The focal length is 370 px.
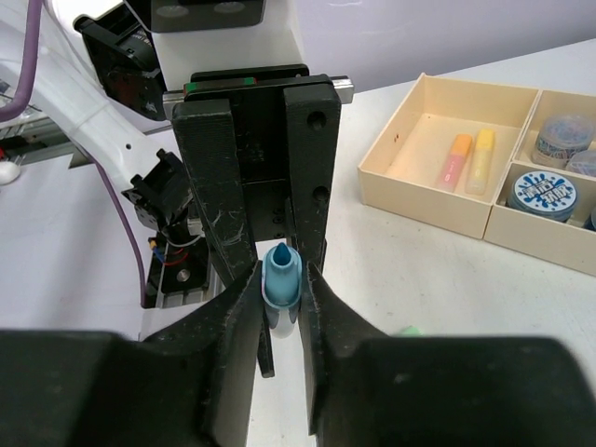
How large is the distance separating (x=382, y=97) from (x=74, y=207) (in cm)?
61.5

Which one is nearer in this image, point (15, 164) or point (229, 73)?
point (229, 73)

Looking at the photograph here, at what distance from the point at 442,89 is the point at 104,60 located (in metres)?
0.49

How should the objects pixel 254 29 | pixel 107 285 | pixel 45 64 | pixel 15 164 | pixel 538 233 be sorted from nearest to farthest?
pixel 254 29 < pixel 45 64 < pixel 538 233 < pixel 107 285 < pixel 15 164

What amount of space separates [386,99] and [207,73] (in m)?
0.58

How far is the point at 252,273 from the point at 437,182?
43.7cm

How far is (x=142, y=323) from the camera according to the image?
19.52 inches

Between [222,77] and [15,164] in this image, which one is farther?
[15,164]

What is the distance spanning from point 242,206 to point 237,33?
67mm

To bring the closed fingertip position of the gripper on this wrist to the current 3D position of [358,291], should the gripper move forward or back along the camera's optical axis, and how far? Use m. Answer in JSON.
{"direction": "forward", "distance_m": 0.303}

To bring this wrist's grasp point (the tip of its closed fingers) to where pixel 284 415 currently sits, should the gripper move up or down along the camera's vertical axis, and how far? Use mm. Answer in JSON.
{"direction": "down", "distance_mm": 182}

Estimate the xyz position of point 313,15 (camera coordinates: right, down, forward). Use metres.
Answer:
(0.026, -0.370, 0.627)

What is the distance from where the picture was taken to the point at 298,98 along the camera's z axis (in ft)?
0.45

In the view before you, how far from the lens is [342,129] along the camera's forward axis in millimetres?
640

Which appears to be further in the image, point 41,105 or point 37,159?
point 37,159

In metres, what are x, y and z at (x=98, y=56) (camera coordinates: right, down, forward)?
(-0.135, -0.117, 0.244)

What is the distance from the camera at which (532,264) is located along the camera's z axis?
422mm

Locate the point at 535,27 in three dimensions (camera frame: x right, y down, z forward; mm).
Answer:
(434, -369, 661)

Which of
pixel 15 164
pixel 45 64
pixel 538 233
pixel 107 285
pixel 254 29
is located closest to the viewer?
pixel 254 29

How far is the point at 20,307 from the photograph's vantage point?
22.26 inches

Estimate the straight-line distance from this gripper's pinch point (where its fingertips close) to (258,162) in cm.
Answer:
4.7

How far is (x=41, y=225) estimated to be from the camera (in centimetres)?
67.9

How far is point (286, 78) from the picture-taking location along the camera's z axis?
146 millimetres

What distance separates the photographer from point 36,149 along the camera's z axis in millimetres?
859

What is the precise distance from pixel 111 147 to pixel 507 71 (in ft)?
2.14

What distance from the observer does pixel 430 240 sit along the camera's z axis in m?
0.47

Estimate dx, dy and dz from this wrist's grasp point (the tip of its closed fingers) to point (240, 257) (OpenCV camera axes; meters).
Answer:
(-0.019, -0.004, 0.013)
